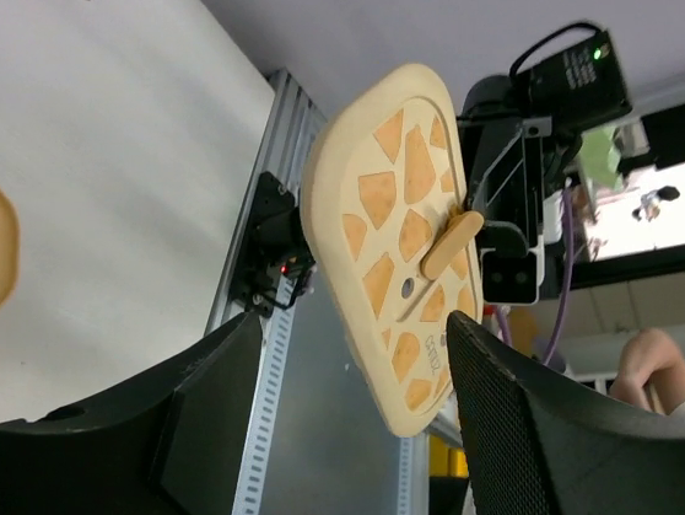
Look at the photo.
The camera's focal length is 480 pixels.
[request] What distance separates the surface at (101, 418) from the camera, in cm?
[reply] Somewhere near 6.9 cm.
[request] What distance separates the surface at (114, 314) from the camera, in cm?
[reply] Somewhere near 43.3 cm.
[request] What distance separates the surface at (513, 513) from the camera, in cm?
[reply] Somewhere near 8.6 cm.
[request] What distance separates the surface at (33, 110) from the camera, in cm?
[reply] Somewhere near 40.7 cm.
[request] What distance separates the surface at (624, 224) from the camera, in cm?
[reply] Somewhere near 440.2 cm.
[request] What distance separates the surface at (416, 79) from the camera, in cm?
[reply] Somewhere near 18.9 cm.
